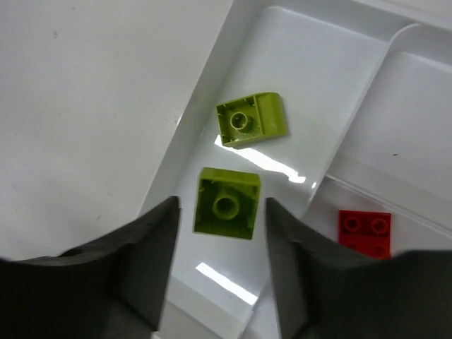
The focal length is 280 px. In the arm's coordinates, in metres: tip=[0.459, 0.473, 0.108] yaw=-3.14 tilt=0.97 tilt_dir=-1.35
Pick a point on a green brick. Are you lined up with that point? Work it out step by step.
Green brick: at (228, 206)
Where the gripper would land, going straight down: (221, 203)
Offset right in the picture ~ 0.006 m
Offset up in the picture ~ -0.001 m
Picture right, in the arm's axes = (cos(yaw), sin(yaw)) = (cos(-3.14), sin(-3.14)) = (-1.000, -0.002)
Picture up, in the arm's axes = (-sin(yaw), cos(yaw)) = (0.002, -1.000)
Move = offset right * picture right + offset up * picture up = 0.006 * (-1.000, -0.002) + (-0.001) * (0.002, -1.000) = (-0.006, 0.001) m
New position = tip + move = (0.459, 0.473) + (-0.006, 0.001) = (0.453, 0.474) m
Distance to move = sqrt((-0.006)**2 + 0.001**2) = 0.006 m
Lined up (within 0.02 m)? 0.006 < 0.02, so yes
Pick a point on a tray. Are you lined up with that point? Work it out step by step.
Tray: at (318, 85)
Where the gripper would land, going straight down: (221, 203)
Offset right in the picture ~ 0.050 m
Offset up in the picture ~ 0.085 m
Picture right, in the arm's axes = (cos(yaw), sin(yaw)) = (cos(-3.14), sin(-3.14)) = (-1.000, -0.002)
Picture up, in the arm's axes = (-sin(yaw), cos(yaw)) = (0.002, -1.000)
Move = offset right * picture right + offset up * picture up = 0.050 * (-1.000, -0.002) + 0.085 * (0.002, -1.000) = (-0.050, -0.085) m
New position = tip + move = (0.459, 0.473) + (-0.050, -0.085) = (0.409, 0.388) m
Distance to move = sqrt((-0.050)**2 + (-0.085)**2) = 0.099 m
Lined up (within 0.02 m)? 0.099 >= 0.02, so no
